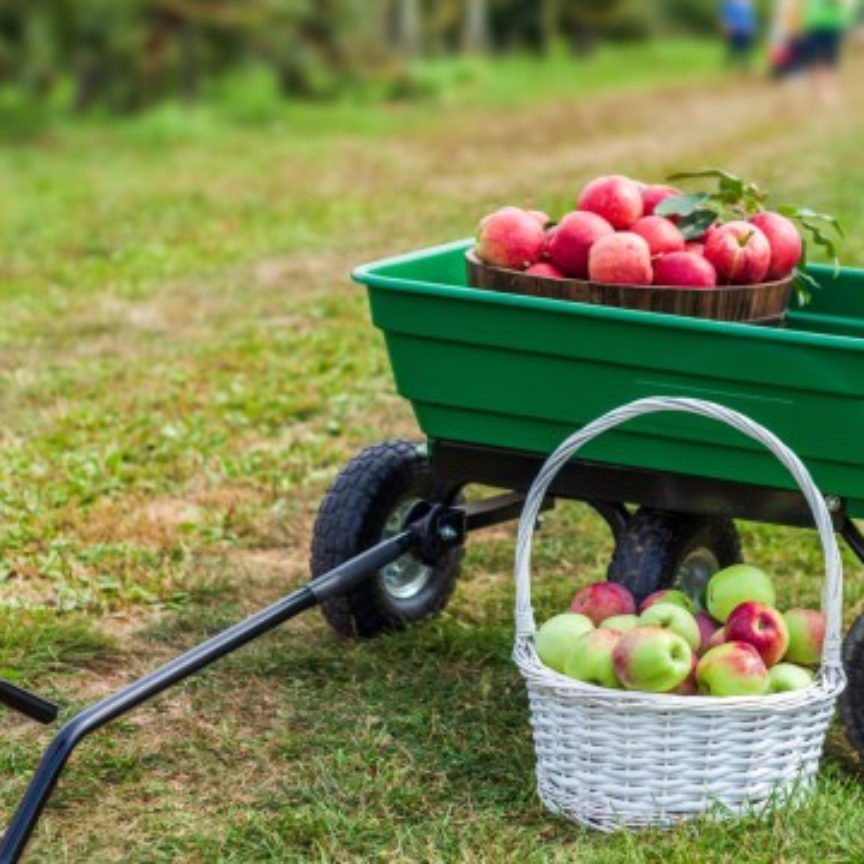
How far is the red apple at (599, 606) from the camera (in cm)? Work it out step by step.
Edges: (571, 611), (630, 593)
Actual size ≈ 11.9 cm
Apparent size = sqrt((630 - 571)^2 + (611 - 593)^2) = 62 px
Focal length ≈ 1780 px
Depth = focal length * actual size / apparent size = 1780 * 11.9 / 62 = 341.6 cm
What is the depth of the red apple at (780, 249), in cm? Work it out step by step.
Edges: (767, 211), (787, 277)
Actual size ≈ 14.4 cm
Apparent size = sqrt((787 - 767)^2 + (277 - 211)^2) = 69 px
Depth = focal length * actual size / apparent size = 1780 * 14.4 / 69 = 371.5 cm
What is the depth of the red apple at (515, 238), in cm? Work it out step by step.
Edges: (476, 238), (545, 238)
Actual size ≈ 14.2 cm
Apparent size = 545 - 476 = 69 px
Depth = focal length * actual size / apparent size = 1780 * 14.2 / 69 = 366.3 cm
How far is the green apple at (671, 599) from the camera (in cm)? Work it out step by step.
Edges: (637, 608), (697, 609)
Actual size ≈ 11.4 cm
Apparent size = sqrt((697 - 637)^2 + (609 - 608)^2) = 60 px
Depth = focal length * actual size / apparent size = 1780 * 11.4 / 60 = 338.2 cm
